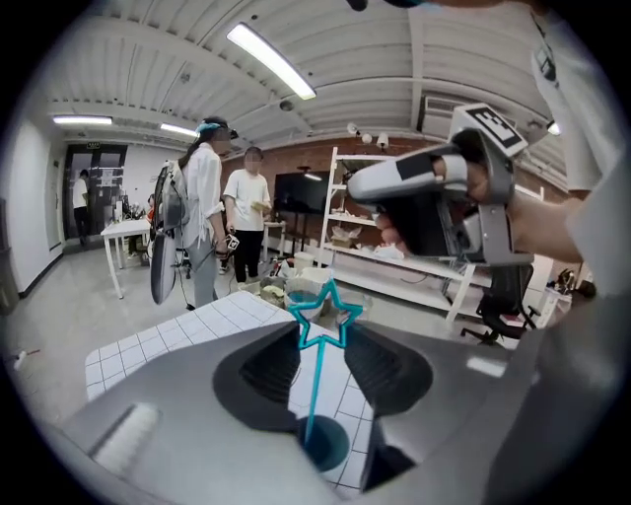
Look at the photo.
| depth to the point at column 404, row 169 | 0.1 m |
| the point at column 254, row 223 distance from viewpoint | 1.6 m |
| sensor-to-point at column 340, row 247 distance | 2.1 m |
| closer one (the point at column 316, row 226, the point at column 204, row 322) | The point at column 204, row 322 |
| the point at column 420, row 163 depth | 0.1 m |
